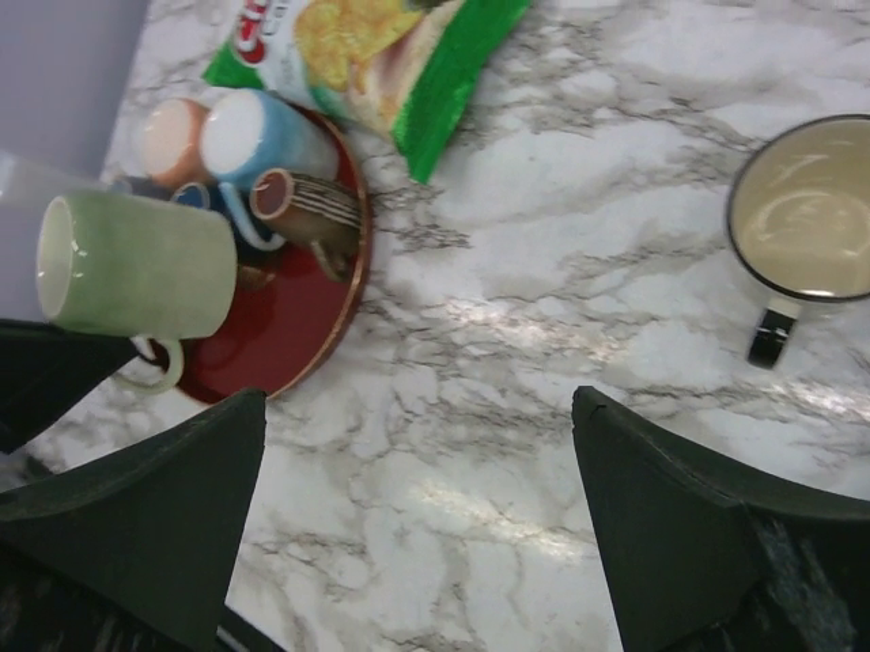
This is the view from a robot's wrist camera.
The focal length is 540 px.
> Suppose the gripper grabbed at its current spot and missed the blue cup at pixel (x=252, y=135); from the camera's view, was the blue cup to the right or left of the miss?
left
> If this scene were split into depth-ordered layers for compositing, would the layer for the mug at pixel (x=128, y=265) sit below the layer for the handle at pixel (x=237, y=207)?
no
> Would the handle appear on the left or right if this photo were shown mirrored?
right
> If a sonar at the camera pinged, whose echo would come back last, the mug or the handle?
the handle
